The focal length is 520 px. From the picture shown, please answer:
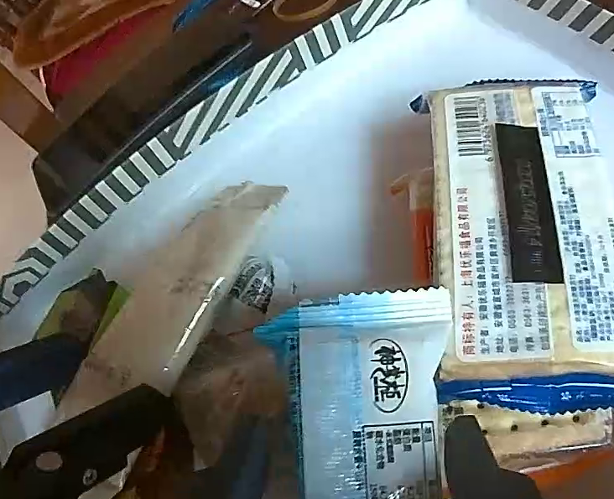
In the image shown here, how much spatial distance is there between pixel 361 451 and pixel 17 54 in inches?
32.91

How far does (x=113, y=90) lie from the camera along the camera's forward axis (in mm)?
317

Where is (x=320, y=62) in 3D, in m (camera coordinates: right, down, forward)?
(0.005, -0.091, 0.238)

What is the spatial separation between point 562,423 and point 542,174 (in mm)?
75

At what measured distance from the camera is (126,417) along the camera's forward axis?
0.134m

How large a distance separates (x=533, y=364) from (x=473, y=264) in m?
0.033

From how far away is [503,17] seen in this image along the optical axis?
232 mm

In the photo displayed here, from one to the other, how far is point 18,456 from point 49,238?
13.6cm

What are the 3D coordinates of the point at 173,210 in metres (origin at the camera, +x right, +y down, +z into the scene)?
(-0.065, -0.020, 0.244)

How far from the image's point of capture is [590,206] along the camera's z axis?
0.135 metres

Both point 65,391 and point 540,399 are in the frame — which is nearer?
point 540,399

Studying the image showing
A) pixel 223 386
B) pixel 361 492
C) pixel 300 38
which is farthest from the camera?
pixel 300 38

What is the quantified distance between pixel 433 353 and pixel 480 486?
0.037 meters

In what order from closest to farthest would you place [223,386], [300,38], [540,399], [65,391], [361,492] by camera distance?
[361,492] → [540,399] → [223,386] → [65,391] → [300,38]

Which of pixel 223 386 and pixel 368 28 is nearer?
pixel 223 386

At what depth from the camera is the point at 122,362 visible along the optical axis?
0.163 m

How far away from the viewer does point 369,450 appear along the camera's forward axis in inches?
4.10

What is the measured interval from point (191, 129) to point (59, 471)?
16.2cm

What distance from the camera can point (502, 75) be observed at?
0.725 feet

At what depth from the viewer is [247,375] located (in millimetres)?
146

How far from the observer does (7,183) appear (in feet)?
3.887

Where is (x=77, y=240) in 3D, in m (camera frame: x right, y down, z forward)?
(-0.109, -0.006, 0.229)

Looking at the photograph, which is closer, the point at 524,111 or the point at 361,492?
the point at 361,492
